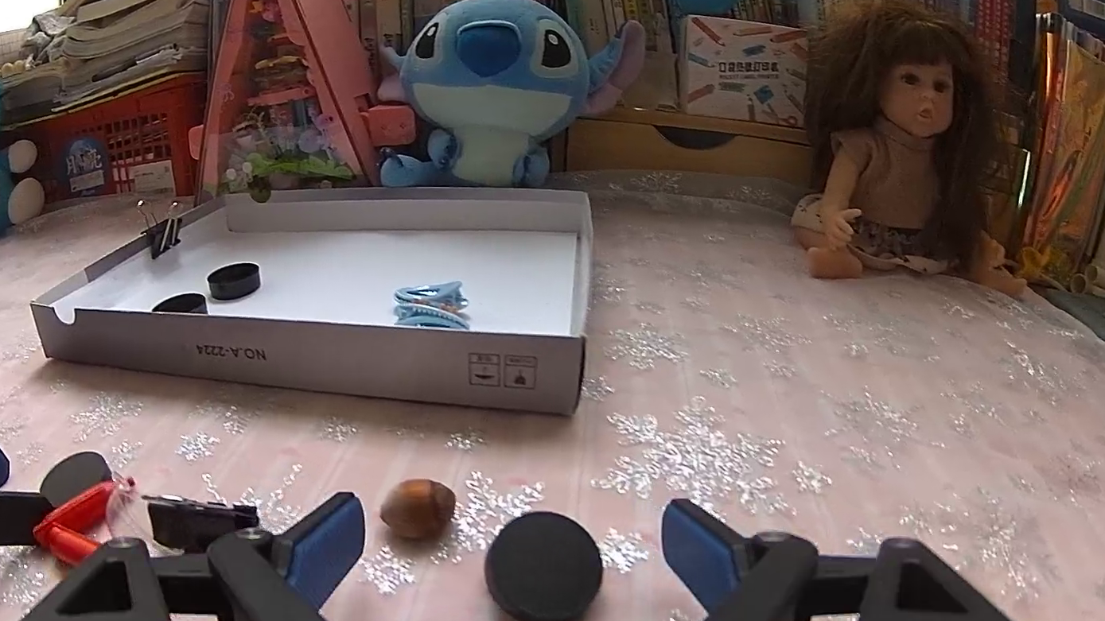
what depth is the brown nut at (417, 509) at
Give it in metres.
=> 0.179m
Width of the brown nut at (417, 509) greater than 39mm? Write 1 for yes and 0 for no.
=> 0
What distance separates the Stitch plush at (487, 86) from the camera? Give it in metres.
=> 0.401m
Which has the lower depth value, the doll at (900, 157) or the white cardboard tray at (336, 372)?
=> The white cardboard tray
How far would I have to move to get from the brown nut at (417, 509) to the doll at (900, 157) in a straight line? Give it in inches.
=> 17.6in
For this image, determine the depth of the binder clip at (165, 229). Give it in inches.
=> 14.4in
